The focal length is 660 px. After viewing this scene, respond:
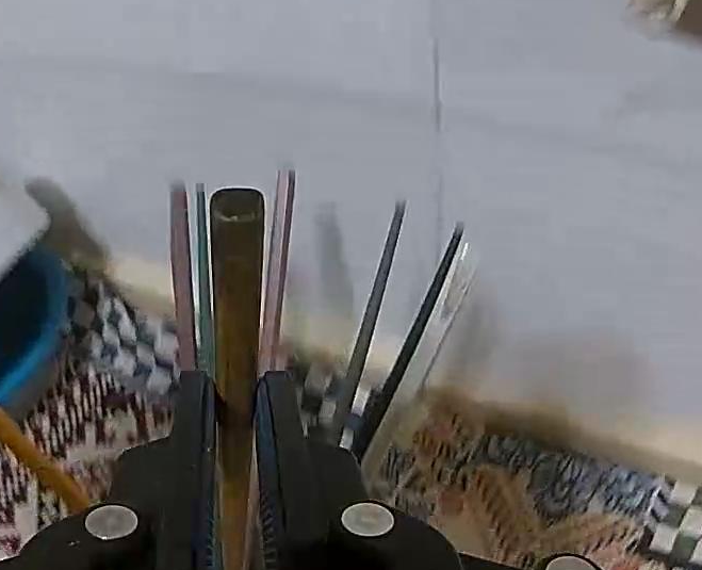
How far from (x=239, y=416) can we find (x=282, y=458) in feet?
0.080

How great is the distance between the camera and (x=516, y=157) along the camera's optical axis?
254 mm

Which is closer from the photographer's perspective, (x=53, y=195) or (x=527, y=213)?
(x=527, y=213)

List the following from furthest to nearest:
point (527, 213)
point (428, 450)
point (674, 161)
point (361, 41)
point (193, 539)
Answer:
point (428, 450) > point (527, 213) > point (361, 41) > point (674, 161) > point (193, 539)

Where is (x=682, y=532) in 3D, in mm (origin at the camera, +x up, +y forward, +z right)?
(-137, 314, 189)

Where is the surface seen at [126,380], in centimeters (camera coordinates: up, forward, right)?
(-6.6, 42.1, -14.9)

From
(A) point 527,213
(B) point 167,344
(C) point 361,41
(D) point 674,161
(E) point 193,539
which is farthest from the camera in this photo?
(B) point 167,344

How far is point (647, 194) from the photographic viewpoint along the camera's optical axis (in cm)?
23.9

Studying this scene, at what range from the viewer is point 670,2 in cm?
18.4

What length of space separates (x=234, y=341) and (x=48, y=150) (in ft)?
1.128

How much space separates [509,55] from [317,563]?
0.197 meters

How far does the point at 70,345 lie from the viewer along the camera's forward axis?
43.6 cm

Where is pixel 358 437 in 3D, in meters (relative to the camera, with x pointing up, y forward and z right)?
(-0.084, 0.358, 0.006)

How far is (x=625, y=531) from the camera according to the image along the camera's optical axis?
320 millimetres

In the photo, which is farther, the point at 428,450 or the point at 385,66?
the point at 428,450

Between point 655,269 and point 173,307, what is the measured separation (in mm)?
294

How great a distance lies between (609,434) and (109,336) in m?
0.325

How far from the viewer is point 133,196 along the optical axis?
38.1 cm

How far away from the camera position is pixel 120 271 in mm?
437

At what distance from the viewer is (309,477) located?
0.299 feet

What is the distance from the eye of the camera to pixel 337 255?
0.341m

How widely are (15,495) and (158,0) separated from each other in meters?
0.306

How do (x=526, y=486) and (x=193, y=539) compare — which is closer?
(x=193, y=539)
